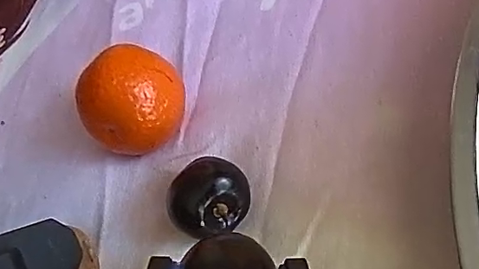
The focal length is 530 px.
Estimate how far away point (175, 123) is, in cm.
18.4
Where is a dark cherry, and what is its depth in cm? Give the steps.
Location: (209, 195)
Edges: (179, 228), (239, 168)
Apparent size = sqrt((239 - 179)**2 + (228 - 168)**2) = 85 px
Actual size ~ 2.7 cm
Distance = focal length * actual size / apparent size = 530 * 2.7 / 85 = 16.8 cm
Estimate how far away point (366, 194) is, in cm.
15.8
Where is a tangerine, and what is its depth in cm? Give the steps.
Location: (132, 98)
Edges: (91, 63), (171, 136)
Apparent size = sqrt((171 - 91)**2 + (136 - 63)**2) = 108 px
Actual size ~ 3.8 cm
Distance = focal length * actual size / apparent size = 530 * 3.8 / 108 = 18.6 cm
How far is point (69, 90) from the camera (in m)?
0.224
